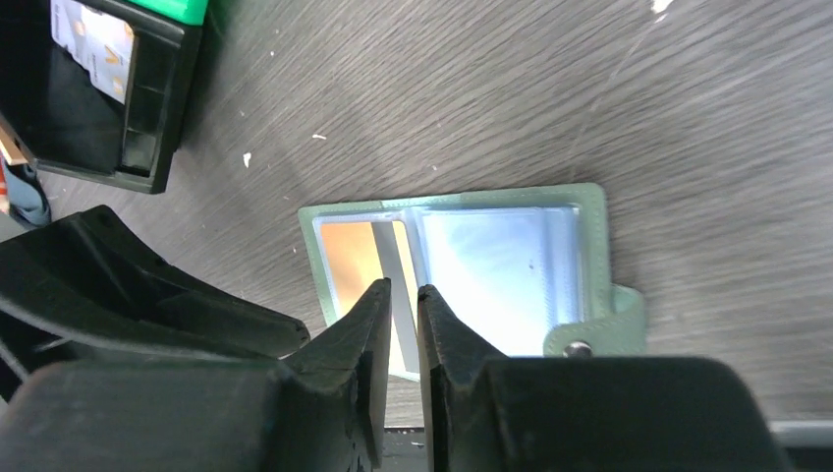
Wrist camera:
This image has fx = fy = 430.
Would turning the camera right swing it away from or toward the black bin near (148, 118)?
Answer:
away from
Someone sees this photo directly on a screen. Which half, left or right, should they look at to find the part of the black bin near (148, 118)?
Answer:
left
